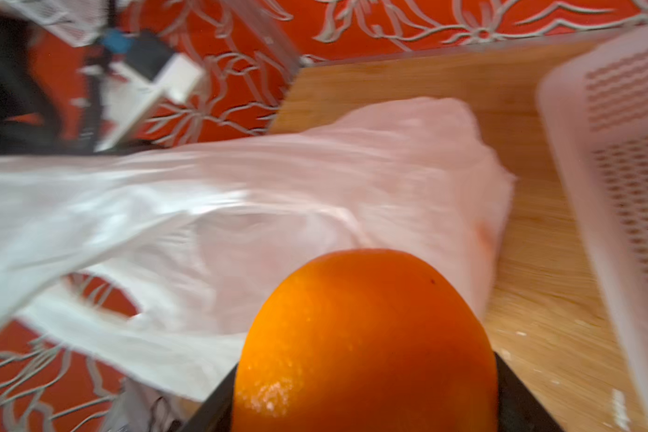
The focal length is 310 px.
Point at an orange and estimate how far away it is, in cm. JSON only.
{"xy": [416, 371], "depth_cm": 6.3}
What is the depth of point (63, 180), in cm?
16.5
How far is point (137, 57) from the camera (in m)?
0.24
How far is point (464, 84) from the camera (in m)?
0.53
